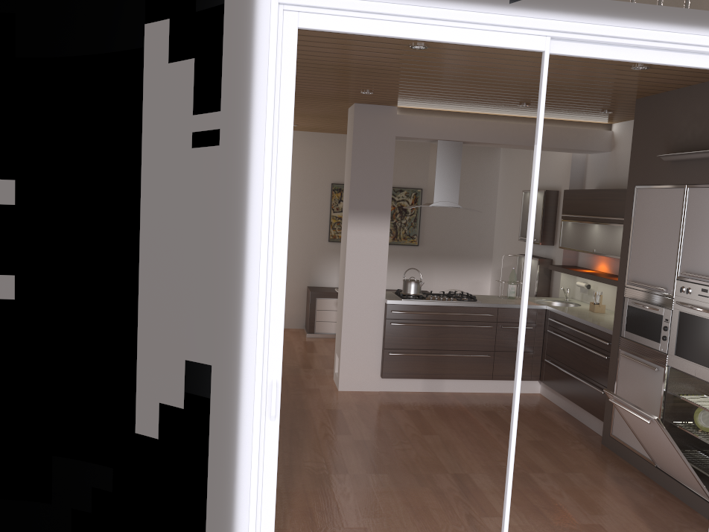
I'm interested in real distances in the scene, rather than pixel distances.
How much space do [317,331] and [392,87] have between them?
4.27 meters

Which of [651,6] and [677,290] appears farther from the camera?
[677,290]

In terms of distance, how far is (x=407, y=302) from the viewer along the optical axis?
624cm

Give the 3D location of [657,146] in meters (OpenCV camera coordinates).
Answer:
(2.16, -0.85, 4.73)

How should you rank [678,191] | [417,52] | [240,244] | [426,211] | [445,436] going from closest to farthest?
[240,244] → [417,52] → [678,191] → [445,436] → [426,211]

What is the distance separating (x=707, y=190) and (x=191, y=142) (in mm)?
3310

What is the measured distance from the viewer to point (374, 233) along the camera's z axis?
6201 millimetres

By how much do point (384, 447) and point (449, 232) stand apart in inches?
194

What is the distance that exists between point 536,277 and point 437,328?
63.6 inches

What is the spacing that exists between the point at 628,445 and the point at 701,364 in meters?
1.05

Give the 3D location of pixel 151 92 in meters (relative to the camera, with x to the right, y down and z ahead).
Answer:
(-0.77, -0.66, 2.50)

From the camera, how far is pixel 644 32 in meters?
2.78

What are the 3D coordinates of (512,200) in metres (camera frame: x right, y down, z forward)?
(2.11, -0.88, 8.85)

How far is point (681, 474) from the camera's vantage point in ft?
13.8

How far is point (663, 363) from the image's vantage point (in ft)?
14.9

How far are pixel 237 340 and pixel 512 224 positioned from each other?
673cm

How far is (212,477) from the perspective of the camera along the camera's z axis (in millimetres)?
2699

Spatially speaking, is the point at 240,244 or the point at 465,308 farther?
the point at 465,308

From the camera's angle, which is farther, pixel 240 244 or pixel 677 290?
pixel 677 290

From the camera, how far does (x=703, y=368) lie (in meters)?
4.15

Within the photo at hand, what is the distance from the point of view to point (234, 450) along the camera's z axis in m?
2.70

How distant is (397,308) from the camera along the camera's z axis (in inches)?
245

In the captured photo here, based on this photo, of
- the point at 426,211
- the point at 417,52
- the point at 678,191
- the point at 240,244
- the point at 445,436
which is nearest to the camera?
the point at 240,244
